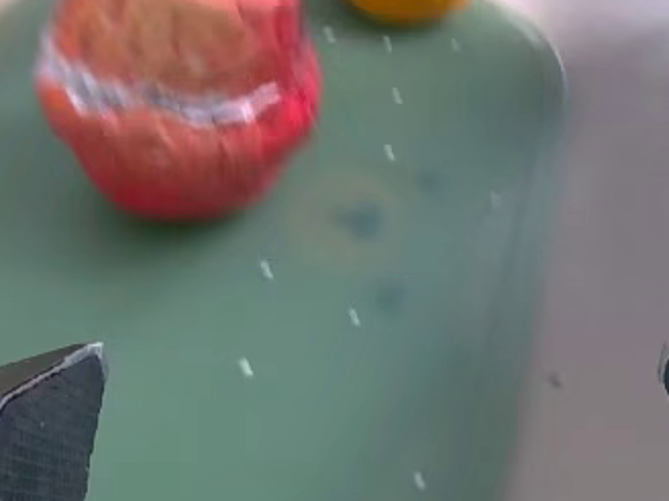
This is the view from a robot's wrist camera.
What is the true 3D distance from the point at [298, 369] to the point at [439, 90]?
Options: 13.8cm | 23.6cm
13.8cm
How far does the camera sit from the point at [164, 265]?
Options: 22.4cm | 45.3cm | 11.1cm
22.4cm
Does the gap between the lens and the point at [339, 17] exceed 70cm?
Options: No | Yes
No
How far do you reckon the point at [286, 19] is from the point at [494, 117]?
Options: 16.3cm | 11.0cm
11.0cm
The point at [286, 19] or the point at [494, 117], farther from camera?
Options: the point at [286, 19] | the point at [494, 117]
the point at [494, 117]
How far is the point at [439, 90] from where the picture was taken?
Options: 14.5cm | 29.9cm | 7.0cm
29.9cm
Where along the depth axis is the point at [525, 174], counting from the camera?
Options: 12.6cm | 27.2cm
27.2cm
